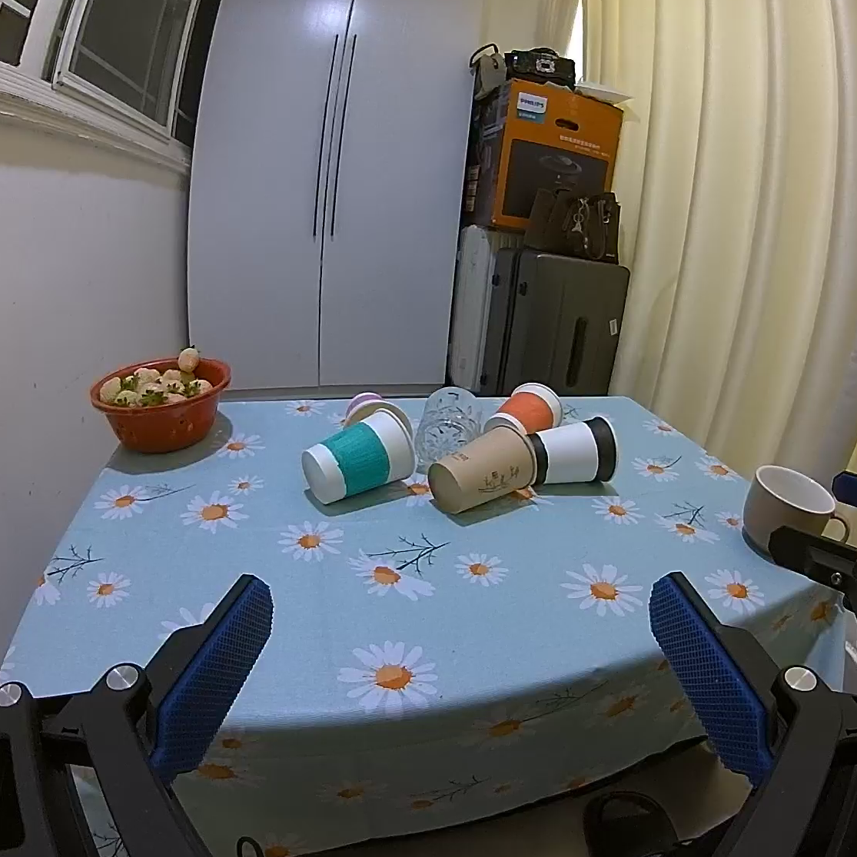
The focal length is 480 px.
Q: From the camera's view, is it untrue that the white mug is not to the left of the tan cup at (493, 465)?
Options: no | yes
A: no
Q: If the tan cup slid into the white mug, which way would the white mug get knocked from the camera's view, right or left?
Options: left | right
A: right
